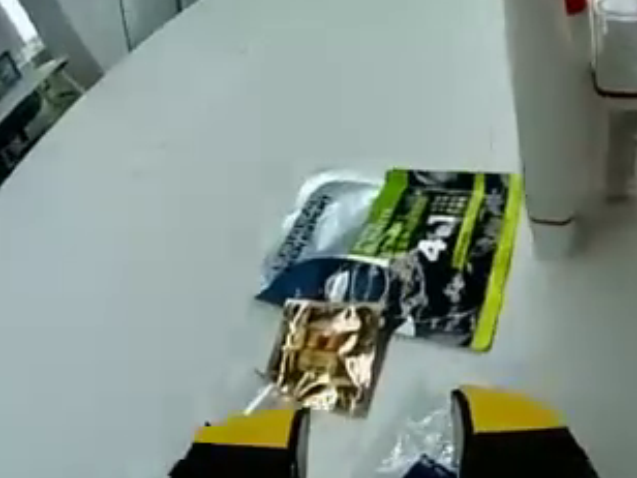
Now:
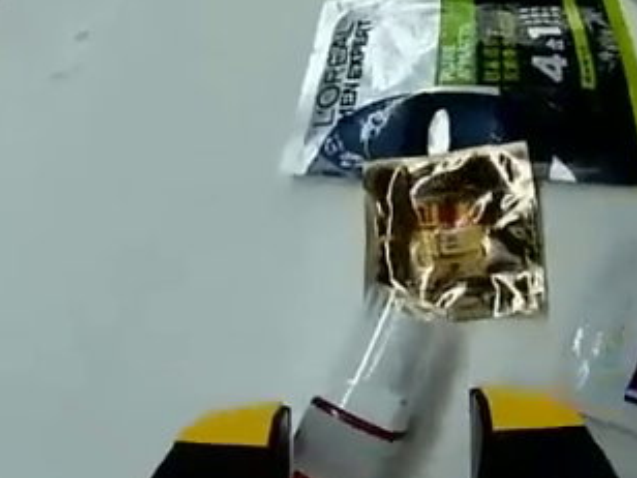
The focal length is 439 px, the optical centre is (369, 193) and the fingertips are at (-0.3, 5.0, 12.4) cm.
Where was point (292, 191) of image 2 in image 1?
[248, 308]
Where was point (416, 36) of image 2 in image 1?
[355, 213]
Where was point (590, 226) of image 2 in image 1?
[418, 368]
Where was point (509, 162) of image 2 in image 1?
[373, 315]
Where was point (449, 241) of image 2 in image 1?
[319, 357]
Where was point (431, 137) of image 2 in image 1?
[332, 289]
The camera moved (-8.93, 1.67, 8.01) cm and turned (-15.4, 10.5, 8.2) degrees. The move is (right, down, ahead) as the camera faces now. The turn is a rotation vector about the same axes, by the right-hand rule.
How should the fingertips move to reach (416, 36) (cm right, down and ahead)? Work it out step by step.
Same point in image 1: (355, 213)
Lens distortion: small
With the camera's turn undone = (355, 213) rotated by (15.4, -10.5, -8.2) degrees = (266, 100)
Parallax in x = 266 - 416 = -150 px
Pixels from centre = 266 - 369 = -103 px
Depth = (focal length × move right - pixels from centre × move ahead) / parallax = (439 × (-8.93) - (-103) × 8.01) / (-150) = (-3920.27 - (-825.03)) / (-150) = -3095.24 / (-150) = 20.6 cm
Right of the camera ≈ 2.3 cm
Down from the camera ≈ -7.8 cm
Offset = (right, down, depth) - fingertips = (2.3, -7.8, 20.6) - (-0.3, 5.0, 12.4) = (2.6, -12.8, 8.2) cm
Between the fingers? no
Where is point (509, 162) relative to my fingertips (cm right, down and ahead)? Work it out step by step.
Same point in image 1: (373, 315)
Lens distortion: small
With the camera's turn undone = (373, 315) rotated by (15.4, -10.5, -8.2) degrees = (302, 199)
Parallax in x = 302 - 509 = -207 px
Pixels from centre = 302 - 369 = -67 px
Depth = (focal length × move right - pixels from centre × move ahead) / parallax = (439 × (-8.93) - (-67) × 8.01) / (-207) = (-3920.27 - (-536.67)) / (-207) = -3383.6 / (-207) = 16.3 cm
Right of the camera ≈ 5.4 cm
Down from the camera ≈ -1.2 cm
Offset = (right, down, depth) - fingertips = (5.4, -1.2, 16.3) - (-0.3, 5.0, 12.4) = (5.7, -6.2, 3.9) cm
Between the fingers? no
